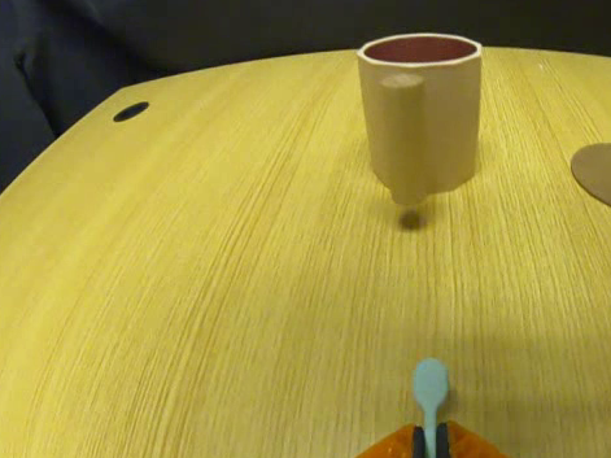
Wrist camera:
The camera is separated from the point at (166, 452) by 6.3 inches.
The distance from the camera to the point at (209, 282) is 9.3 inches.
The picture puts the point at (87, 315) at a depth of 9.4 inches.
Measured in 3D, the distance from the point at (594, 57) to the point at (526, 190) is 14.2 inches.
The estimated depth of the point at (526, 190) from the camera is 9.3 inches.
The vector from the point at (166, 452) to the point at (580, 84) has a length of 19.6 inches.
